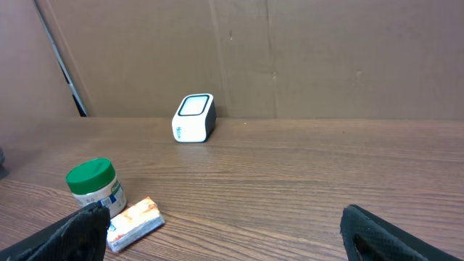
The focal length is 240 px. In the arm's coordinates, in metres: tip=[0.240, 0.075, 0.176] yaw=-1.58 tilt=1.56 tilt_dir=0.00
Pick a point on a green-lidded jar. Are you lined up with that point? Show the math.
Green-lidded jar: at (94, 184)
Spot straight below the gripper: below the picture
Gap right in the picture ≈ -0.220 m
Gap up in the picture ≈ 0.202 m
Picture right, in the arm's axes = (cos(yaw), sin(yaw)) = (cos(-1.58), sin(-1.58)) = (-0.009, -1.000)
Picture up, in the arm's axes = (-sin(yaw), cos(yaw)) = (1.000, -0.009)
Move = gap right × picture right + gap up × picture up = -0.220 × (-0.009, -1.000) + 0.202 × (1.000, -0.009) = (0.204, 0.218) m
Goal = tip + move = (0.240, 0.075) + (0.204, 0.218) = (0.444, 0.293) m
Length of the move = √(0.204² + 0.218²) = 0.299 m
Lined up (within 0.02 m)? 0.299 ≥ 0.02, so no
